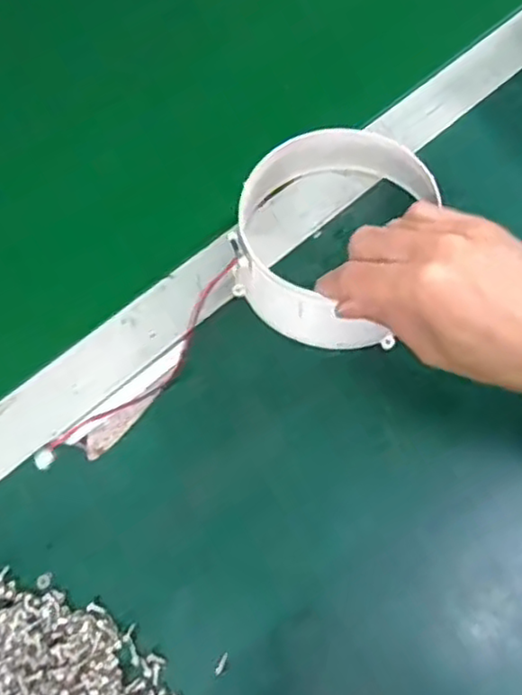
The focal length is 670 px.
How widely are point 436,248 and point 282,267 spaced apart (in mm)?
130

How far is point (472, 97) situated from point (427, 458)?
10.06 inches

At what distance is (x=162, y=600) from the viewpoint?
1.145ft

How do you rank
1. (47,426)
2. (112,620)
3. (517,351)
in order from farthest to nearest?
(47,426)
(112,620)
(517,351)

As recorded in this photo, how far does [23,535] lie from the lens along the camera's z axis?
368 millimetres

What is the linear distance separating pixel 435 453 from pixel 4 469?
22.8cm

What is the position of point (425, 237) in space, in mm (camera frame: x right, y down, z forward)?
(79, -53, 315)

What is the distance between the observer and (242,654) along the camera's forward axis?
1.102 ft

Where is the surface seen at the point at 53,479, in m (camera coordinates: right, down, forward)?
(-0.109, 0.067, 0.377)

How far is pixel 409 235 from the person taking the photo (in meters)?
0.32

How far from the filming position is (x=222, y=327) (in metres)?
0.39

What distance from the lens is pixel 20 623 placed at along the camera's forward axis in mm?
350

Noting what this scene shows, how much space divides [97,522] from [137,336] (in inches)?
4.05

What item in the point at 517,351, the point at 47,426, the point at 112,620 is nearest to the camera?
the point at 517,351

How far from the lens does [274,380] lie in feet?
1.25

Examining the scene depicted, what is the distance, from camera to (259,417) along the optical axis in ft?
1.23

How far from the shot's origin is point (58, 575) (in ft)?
1.18

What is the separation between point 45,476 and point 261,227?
18.8cm

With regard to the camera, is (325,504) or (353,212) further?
(353,212)

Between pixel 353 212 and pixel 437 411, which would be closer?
pixel 437 411

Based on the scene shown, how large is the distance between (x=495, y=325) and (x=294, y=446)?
0.425ft

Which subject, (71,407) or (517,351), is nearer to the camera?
(517,351)

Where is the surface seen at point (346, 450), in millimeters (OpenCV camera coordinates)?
(46, 53, 367)
